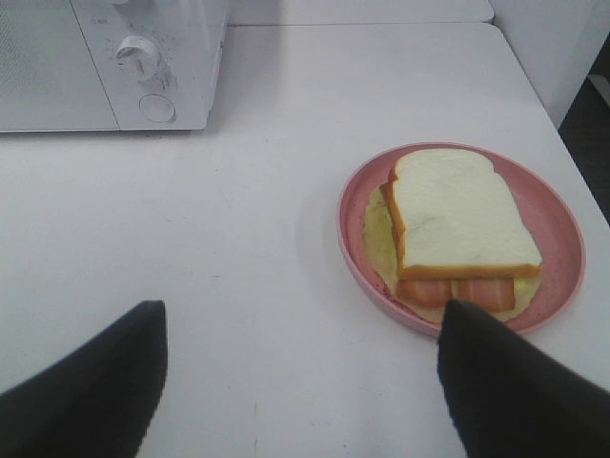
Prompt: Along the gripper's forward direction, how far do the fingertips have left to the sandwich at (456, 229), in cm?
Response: 25.1 centimetres

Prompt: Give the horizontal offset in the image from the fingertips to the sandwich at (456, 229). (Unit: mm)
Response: right 127 millimetres

